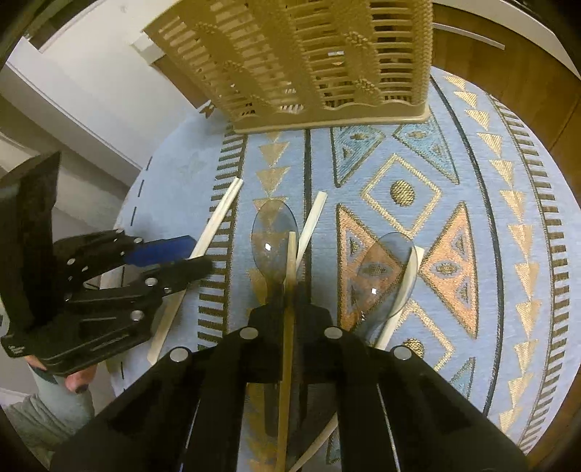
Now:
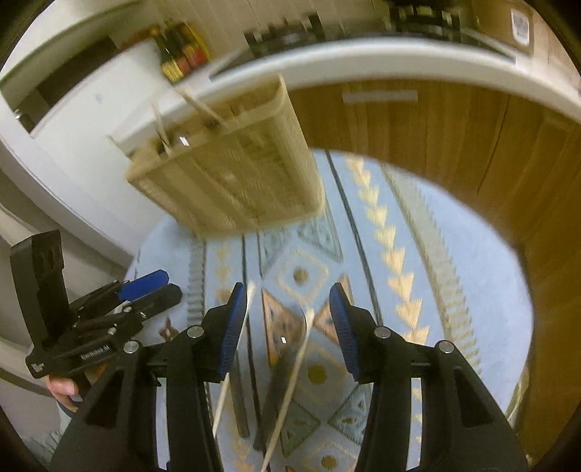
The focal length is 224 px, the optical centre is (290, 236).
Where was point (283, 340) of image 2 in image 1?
[368, 290]
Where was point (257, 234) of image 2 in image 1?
[330, 128]
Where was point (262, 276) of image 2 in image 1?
[338, 186]
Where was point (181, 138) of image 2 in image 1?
out of view
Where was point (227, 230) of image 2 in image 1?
[285, 118]
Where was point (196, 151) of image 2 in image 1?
out of view
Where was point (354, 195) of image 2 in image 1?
[462, 112]
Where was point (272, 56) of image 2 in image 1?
out of view
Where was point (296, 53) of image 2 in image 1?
out of view
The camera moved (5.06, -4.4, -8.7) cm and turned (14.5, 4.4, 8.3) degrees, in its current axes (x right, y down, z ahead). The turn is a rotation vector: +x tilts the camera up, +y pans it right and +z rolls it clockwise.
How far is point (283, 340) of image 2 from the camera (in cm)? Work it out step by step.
In image 1: (368, 290)
Lens distortion: too large to triangulate
Depth ≈ 20.5 cm
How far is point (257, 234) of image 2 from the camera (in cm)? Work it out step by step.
In image 1: (330, 128)
Lens distortion: too large to triangulate
Depth ≈ 27.5 cm
